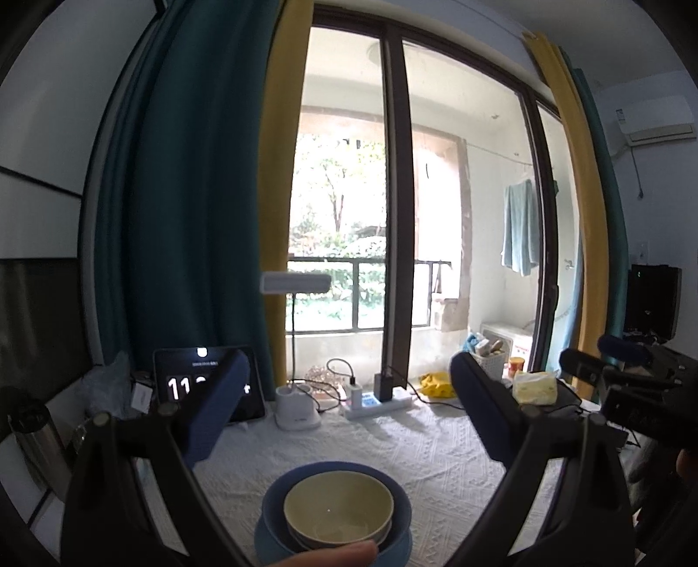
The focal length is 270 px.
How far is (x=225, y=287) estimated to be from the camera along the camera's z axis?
54.6 cm

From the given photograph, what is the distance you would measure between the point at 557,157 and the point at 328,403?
184.4cm

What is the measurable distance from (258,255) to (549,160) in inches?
56.11

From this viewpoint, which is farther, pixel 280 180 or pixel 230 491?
pixel 280 180

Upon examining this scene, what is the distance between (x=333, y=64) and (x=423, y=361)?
3.742 feet

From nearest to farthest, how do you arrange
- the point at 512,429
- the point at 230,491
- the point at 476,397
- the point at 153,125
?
the point at 512,429
the point at 476,397
the point at 230,491
the point at 153,125

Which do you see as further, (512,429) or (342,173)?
(342,173)

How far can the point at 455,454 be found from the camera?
41.8 centimetres

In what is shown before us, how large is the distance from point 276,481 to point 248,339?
1.246ft

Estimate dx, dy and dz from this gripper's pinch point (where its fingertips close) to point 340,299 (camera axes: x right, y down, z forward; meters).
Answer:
(-0.018, 0.022, 0.694)

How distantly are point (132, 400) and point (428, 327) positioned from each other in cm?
91.8

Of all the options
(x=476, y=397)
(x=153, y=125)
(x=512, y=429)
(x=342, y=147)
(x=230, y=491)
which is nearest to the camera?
(x=512, y=429)

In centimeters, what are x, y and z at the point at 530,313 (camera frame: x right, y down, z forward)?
(98.2, 17.4, 117.6)

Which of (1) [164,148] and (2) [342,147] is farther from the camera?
(2) [342,147]

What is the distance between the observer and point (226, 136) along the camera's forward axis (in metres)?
0.484

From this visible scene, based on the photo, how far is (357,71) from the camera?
2.449 ft

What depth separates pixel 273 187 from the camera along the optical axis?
1.808 ft

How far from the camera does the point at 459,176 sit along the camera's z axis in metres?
0.889

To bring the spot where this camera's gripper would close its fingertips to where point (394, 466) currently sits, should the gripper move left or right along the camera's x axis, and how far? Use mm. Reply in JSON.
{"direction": "right", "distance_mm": 90}

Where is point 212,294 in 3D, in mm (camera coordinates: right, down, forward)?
(-303, 30, 552)

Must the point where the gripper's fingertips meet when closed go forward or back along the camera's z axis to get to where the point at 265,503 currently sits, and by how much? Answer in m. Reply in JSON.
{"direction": "forward", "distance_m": 0.080}

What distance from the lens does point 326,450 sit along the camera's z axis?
0.457 m

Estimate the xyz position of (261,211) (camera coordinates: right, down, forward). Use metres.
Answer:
(-0.184, -0.151, 0.548)

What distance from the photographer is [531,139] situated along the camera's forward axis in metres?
0.982

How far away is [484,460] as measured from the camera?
380 millimetres

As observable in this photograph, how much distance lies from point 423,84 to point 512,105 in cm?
61.1

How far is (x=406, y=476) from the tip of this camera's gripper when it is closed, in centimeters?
41.2
